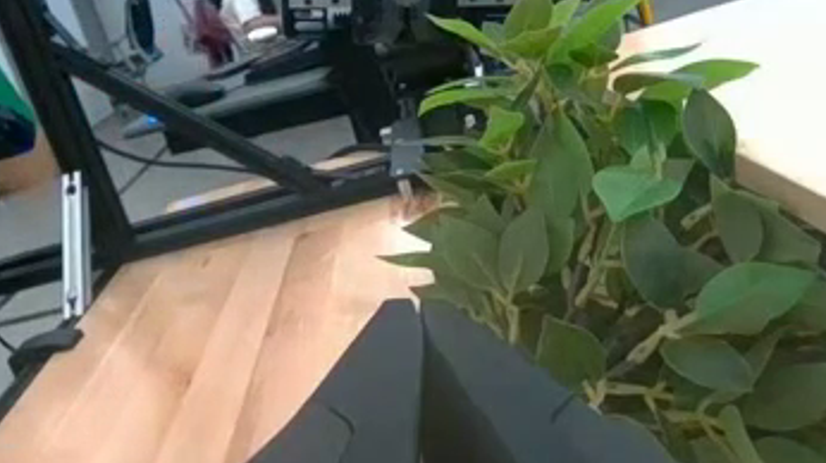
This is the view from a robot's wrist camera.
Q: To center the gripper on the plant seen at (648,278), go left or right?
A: right
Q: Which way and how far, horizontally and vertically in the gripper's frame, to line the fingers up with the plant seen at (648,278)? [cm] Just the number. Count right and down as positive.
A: [8.2, 5.4]
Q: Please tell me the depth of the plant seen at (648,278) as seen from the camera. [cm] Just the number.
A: 24.2
